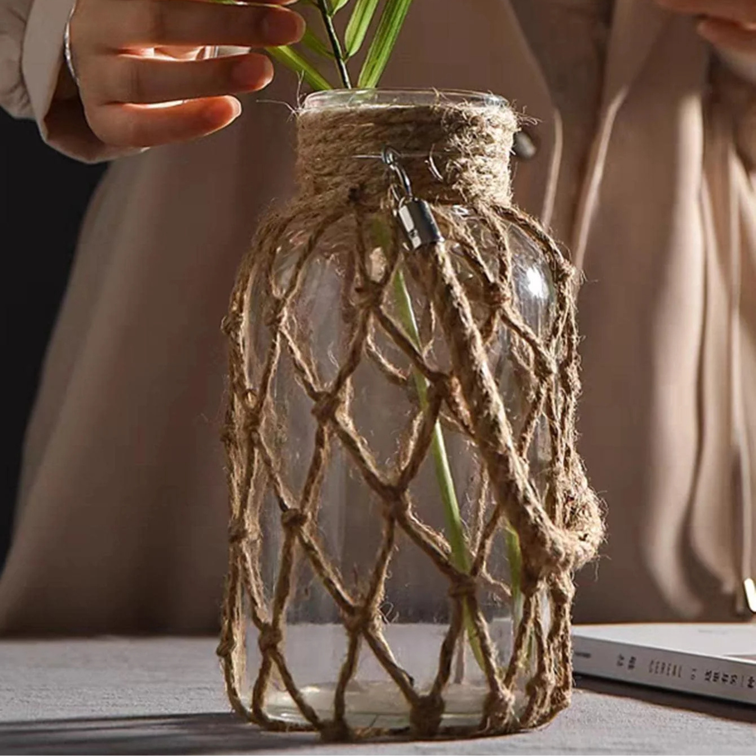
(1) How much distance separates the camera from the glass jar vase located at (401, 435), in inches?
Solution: roughly 32.8 in
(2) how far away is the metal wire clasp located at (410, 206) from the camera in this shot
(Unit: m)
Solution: roughly 0.810 m
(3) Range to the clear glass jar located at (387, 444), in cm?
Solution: roughly 83.3 cm
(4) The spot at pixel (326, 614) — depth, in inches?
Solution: roughly 32.7 in
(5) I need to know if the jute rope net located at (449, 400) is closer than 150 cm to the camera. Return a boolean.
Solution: true
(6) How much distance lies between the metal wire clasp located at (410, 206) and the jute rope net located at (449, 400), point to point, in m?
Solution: roughly 0.069 m
